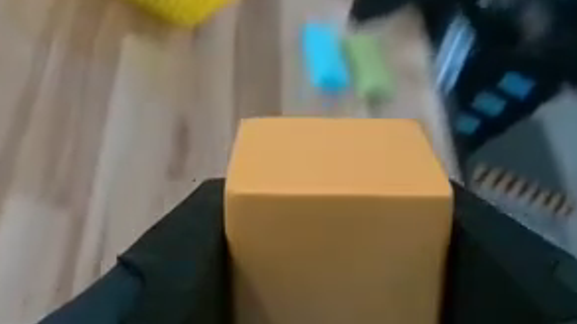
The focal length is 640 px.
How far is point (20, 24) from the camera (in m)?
0.40
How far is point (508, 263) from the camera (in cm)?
7.3
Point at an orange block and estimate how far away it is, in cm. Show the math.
Location: (334, 186)
Opposite edges: (230, 252), (445, 252)
Span in pixels = 445 - 230 = 215 px
True span: about 2.9 cm
Distance = focal length * true span / span in pixels = 640 * 2.9 / 215 = 8.6 cm
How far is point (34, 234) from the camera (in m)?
0.33
